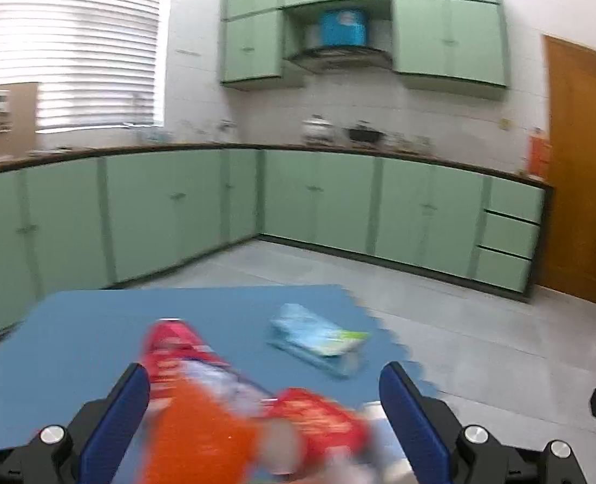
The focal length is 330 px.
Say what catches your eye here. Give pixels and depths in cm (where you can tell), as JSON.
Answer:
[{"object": "light-blue packet", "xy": [312, 339], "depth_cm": 38.8}, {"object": "blue-covered counter", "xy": [90, 322], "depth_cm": 40.6}, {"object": "red snack wrapper", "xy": [177, 350], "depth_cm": 31.3}, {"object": "orange plastic bag", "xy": [198, 474]}]

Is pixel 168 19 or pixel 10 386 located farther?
pixel 168 19

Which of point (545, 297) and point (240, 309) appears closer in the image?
point (240, 309)

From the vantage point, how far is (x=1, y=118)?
1021mm

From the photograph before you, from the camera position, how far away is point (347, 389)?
1.069ft

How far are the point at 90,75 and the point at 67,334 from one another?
6.790 feet

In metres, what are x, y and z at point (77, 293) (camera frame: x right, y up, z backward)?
(-0.389, -0.082, -0.491)

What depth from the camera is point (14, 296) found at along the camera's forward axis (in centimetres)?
106.7

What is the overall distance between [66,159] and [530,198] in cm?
253.9

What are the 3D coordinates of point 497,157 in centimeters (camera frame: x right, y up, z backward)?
(155.3, 69.4, -218.9)

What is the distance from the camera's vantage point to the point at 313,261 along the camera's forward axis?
230.4 cm

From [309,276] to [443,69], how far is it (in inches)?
66.04

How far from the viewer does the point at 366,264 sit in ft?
7.55

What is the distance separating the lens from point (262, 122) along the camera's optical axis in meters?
3.12

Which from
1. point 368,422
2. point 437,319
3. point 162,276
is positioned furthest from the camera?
point 162,276

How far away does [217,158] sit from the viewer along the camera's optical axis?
2158mm

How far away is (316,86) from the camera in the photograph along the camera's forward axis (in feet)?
9.14

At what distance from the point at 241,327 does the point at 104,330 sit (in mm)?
197
